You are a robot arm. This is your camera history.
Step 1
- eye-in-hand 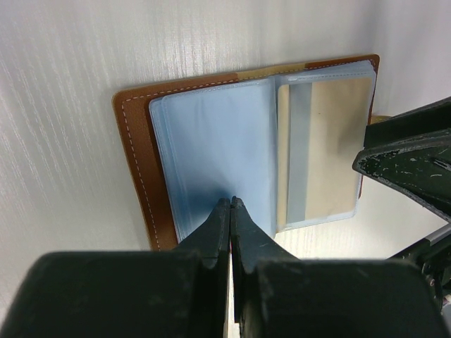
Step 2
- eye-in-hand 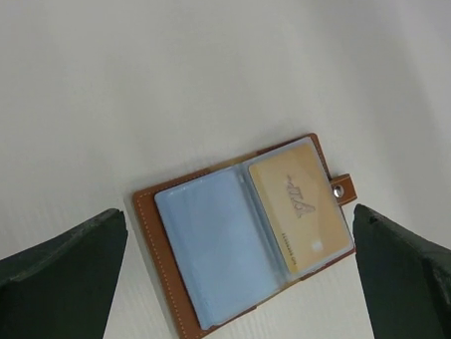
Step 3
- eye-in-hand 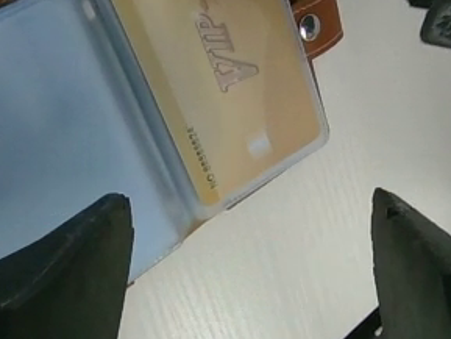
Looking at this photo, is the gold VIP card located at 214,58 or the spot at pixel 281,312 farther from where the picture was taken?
spot at pixel 281,312
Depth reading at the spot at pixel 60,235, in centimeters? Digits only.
12
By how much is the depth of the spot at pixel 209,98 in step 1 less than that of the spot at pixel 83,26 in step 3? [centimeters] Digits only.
5
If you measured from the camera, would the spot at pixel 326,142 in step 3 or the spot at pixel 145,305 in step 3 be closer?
spot at pixel 145,305 in step 3
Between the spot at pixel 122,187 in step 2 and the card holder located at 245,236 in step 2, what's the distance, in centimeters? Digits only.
9
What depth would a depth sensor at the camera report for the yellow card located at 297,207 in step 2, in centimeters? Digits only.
29
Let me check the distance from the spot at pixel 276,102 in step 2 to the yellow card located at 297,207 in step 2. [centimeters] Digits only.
9
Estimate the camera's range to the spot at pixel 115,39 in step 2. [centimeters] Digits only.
27
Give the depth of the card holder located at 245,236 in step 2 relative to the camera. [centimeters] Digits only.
27
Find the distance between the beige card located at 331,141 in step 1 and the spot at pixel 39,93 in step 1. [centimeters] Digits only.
15
